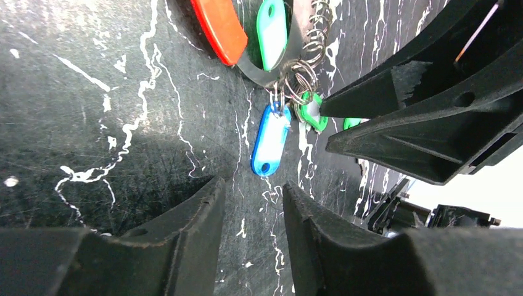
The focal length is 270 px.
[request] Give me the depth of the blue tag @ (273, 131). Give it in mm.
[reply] Approximately 168 mm.
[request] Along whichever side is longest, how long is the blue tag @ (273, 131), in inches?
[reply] Approximately 1.5 in.
